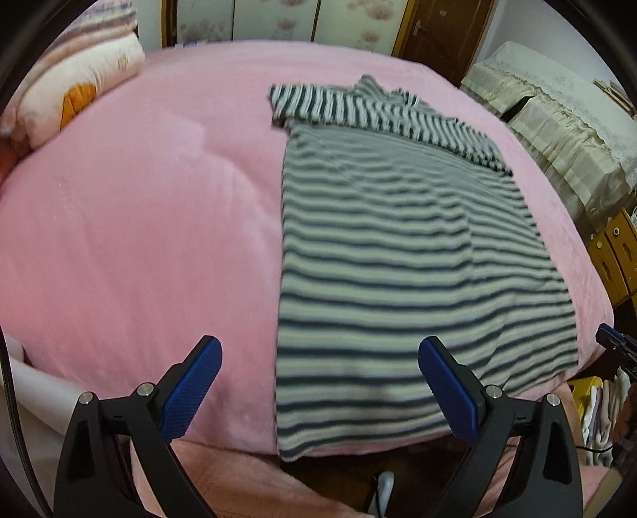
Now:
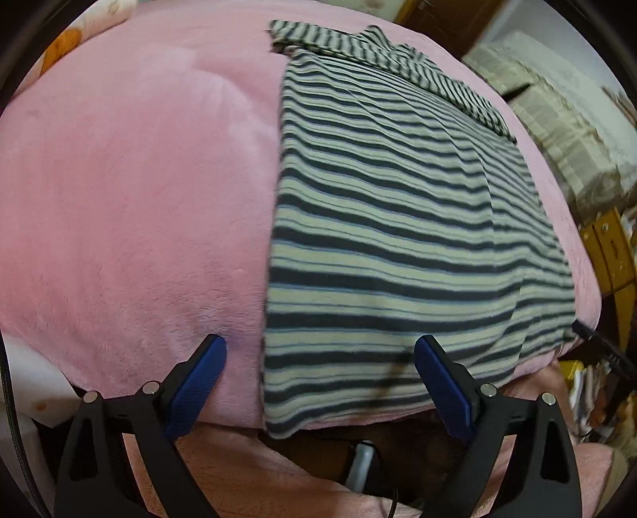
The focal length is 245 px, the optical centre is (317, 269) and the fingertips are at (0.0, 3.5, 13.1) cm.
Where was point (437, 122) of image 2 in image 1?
[423, 184]
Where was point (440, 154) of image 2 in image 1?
[423, 220]
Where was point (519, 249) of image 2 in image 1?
[501, 296]
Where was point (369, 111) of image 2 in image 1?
[358, 188]
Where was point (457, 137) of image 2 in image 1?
[444, 194]
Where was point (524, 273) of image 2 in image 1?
[505, 319]
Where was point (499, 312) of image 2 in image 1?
[474, 360]
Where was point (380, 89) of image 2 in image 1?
[370, 157]
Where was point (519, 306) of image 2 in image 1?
[499, 350]
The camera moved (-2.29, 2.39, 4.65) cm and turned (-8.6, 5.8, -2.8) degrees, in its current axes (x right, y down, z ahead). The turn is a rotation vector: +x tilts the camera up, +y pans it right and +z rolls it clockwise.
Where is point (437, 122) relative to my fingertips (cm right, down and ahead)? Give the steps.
In image 1: (423, 184)
Lens distortion: too large to triangulate
Depth ≈ 20.6 cm
Right of the camera ≈ 12.9 cm
Down from the camera ≈ -15.8 cm
From the fingertips = (right, down, depth) - fingertips = (12.9, -15.8, 20.6) - (0.0, 3.5, 13.1) = (12.9, -19.3, 7.5) cm
Between the fingers? no
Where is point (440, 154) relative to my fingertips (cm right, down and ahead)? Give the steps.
In image 1: (423, 220)
Lens distortion: too large to triangulate
Depth ≈ 18.8 cm
Right of the camera ≈ 11.3 cm
Down from the camera ≈ -10.6 cm
From the fingertips = (right, down, depth) - fingertips = (11.3, -10.6, 18.8) - (0.0, 3.5, 13.1) = (11.3, -14.1, 5.7) cm
Between the fingers? no
